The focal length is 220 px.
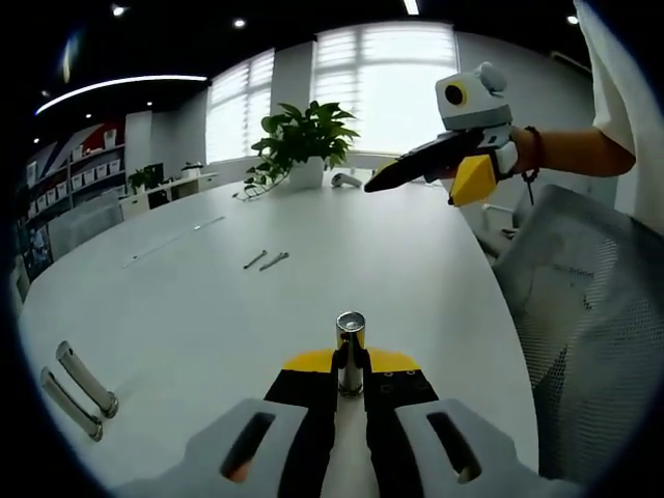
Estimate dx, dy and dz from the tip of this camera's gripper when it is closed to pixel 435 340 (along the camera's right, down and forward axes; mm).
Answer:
(70, 15, 48)

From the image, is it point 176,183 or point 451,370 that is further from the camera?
point 176,183

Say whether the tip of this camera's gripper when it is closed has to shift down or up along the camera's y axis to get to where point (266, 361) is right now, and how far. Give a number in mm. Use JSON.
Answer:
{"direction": "down", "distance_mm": 23}

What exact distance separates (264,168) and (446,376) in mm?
771

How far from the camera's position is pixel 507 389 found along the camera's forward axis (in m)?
0.11

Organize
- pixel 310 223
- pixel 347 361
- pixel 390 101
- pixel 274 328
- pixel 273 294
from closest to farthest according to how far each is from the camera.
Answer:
pixel 347 361, pixel 274 328, pixel 273 294, pixel 310 223, pixel 390 101

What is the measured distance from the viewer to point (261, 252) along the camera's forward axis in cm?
30.8

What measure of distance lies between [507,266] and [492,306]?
91 millimetres

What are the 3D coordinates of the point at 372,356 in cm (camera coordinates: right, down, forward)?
(1.2, 4.9, 9.6)

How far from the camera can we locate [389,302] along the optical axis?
0.21 metres

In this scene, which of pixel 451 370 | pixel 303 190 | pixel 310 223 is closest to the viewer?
pixel 451 370

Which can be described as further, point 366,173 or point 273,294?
point 366,173

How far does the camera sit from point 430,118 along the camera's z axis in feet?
6.16

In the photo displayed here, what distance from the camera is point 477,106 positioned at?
0.15 m

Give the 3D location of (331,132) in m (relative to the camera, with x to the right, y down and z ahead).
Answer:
(-0.059, -0.441, 0.714)

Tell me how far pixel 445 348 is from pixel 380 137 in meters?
2.42

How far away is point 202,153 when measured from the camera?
3.18m

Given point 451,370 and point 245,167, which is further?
point 245,167

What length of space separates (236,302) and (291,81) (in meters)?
3.06

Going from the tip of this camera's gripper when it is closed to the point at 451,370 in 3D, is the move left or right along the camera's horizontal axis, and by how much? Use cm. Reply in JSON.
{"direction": "right", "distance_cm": 7.4}

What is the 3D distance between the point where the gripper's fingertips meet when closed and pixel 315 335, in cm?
6.3

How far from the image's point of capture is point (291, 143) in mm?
701

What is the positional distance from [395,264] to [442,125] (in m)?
2.27

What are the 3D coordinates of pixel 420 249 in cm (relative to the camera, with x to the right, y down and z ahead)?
(11.4, -0.5, 32.8)

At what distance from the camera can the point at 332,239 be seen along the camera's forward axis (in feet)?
1.17

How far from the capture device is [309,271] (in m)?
0.26

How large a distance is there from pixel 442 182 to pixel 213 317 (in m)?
2.44
